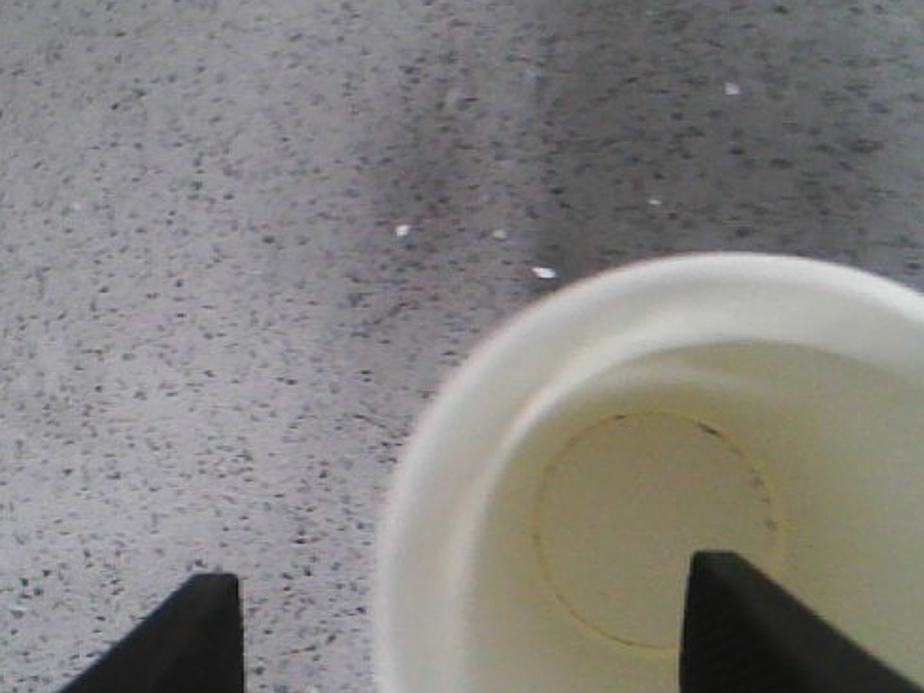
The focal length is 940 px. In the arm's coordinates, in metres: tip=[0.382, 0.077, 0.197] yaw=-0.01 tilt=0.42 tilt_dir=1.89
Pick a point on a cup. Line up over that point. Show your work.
Cup: pixel (796, 414)
Where the gripper would land: (489, 574)
Error right in the picture ~ 0.054 m
Error up in the picture ~ 0.028 m
Picture right, in the arm's axes = (cos(yaw), sin(yaw)) = (cos(-0.01), sin(-0.01)) = (1.000, -0.010)
Picture up, in the arm's axes = (-sin(yaw), cos(yaw)) = (0.010, 1.000)
Move = error right * picture right + error up * picture up = 0.054 * (1.000, -0.010) + 0.028 * (0.010, 1.000) = (0.054, 0.027) m
New position = tip + move = (0.382, 0.077) + (0.054, 0.027) = (0.436, 0.104) m
Length of the move = sqrt(0.054**2 + 0.027**2) = 0.060 m
Lined up already (within 0.02 m)? 0.060 >= 0.02, so no
